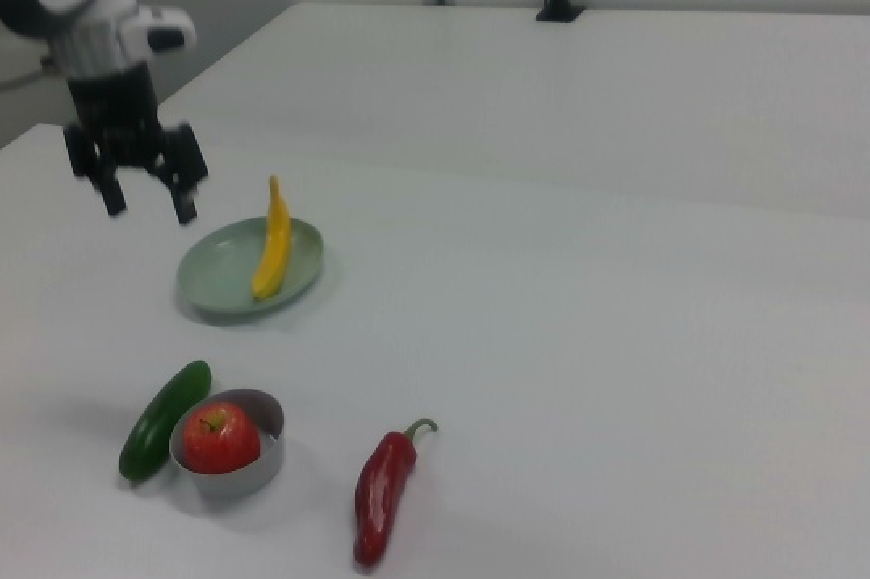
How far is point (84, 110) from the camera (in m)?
0.904
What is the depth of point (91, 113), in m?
0.902
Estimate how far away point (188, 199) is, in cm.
95.0
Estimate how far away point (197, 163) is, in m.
0.934
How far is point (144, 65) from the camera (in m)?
0.917
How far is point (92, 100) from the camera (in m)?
0.894
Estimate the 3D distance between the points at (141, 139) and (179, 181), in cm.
5.4
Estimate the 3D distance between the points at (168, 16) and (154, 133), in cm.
11.0
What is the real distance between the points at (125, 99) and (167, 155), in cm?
8.1
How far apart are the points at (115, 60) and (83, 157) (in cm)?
14.8
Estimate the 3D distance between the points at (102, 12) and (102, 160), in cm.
16.4
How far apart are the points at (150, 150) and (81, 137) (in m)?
0.092
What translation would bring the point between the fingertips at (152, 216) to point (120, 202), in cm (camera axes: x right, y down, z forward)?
-3.7, -1.5, 1.9
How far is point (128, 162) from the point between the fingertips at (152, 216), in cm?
7.0
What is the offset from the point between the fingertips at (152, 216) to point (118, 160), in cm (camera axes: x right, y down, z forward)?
-2.5, -5.5, -3.7
